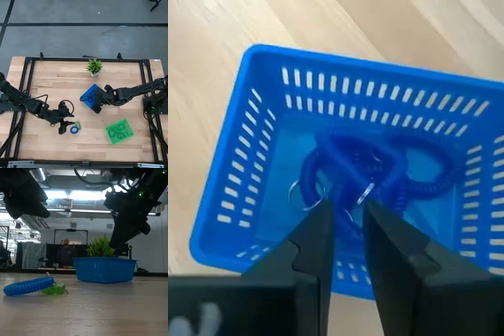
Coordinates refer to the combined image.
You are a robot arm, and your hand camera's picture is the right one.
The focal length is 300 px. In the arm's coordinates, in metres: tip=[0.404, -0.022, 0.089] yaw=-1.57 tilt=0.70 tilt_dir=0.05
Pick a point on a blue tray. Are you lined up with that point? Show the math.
Blue tray: at (245, 140)
Where the gripper would land if lowered vertically: (344, 237)
Error right in the image ≈ -0.052 m
Error up in the image ≈ 0.047 m
Image right, in the arm's axes = (cos(yaw), sin(yaw)) = (cos(-1.57), sin(-1.57)) = (0.001, -1.000)
Image up, in the arm's axes = (-sin(yaw), cos(yaw)) = (1.000, 0.001)
Move = error right · image right + error up · image up = -0.052 · (0.001, -1.000) + 0.047 · (1.000, 0.001) = (0.047, 0.052) m
Target = tip + move = (0.404, -0.022) + (0.047, 0.052) = (0.451, 0.030) m
Length of the move = √(0.047² + 0.052²) = 0.070 m
Lined up (within 0.02 m)? 0.070 ≥ 0.02, so no
